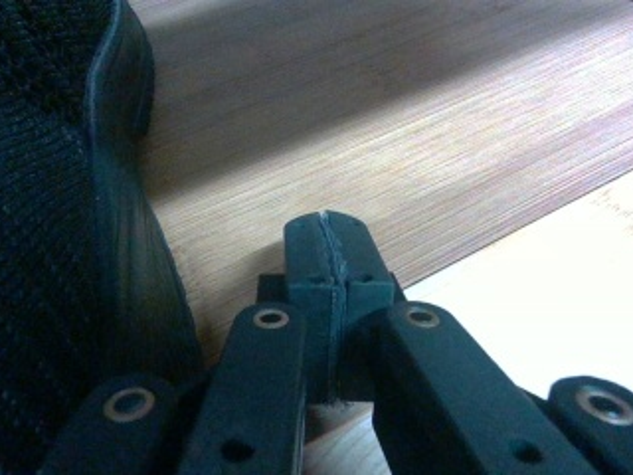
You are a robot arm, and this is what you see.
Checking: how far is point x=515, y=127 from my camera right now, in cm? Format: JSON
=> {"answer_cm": 14.4}
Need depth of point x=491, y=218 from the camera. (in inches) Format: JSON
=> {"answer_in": 4.9}
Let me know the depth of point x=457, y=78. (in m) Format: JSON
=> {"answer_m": 0.157}
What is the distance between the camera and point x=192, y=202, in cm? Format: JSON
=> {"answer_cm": 12.9}
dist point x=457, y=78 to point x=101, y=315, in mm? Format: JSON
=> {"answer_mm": 140}
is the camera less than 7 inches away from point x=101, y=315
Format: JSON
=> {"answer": true}
